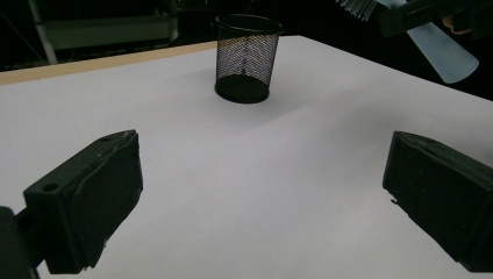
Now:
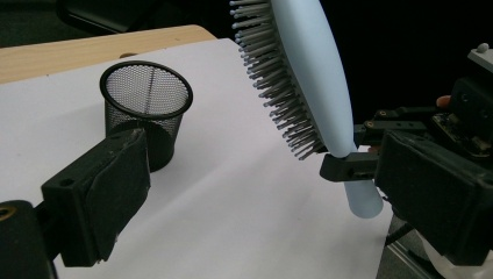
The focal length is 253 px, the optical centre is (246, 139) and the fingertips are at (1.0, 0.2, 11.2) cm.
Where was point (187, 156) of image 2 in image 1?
[282, 94]
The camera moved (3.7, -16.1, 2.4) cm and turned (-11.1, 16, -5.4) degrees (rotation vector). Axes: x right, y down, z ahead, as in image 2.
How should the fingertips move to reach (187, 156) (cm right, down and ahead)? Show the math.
Match in image 1: (282, 94)
Lens distortion: small
Corrected for the turn = (282, 94) rotated by (11.1, -16, 5.4) degrees = (218, 41)
Parallax in y = 41 - 156 = -115 px
Pixels from centre = 41 - 139 = -98 px
Depth = (focal length * move down - pixels from centre * move ahead) / parallax = (253 * (-16.1) - (-98) * 2.4) / (-115) = (-4073.3 - (-235.2)) / (-115) = -3838.1 / (-115) = 33.4 cm
Right of the camera = (x - centre x) * depth / focal length = (187 - 246) * 33.4 / 253 = -7.8 cm
Down from the camera = (y - centre y) * depth / focal length = (156 - 139) * 33.4 / 253 = 2.2 cm
Offset = (right, down, depth) - fingertips = (-7.8, 2.2, 33.4) - (1.0, 0.2, 11.2) = (-8.8, 2.0, 22.2) cm
Between the fingers? no
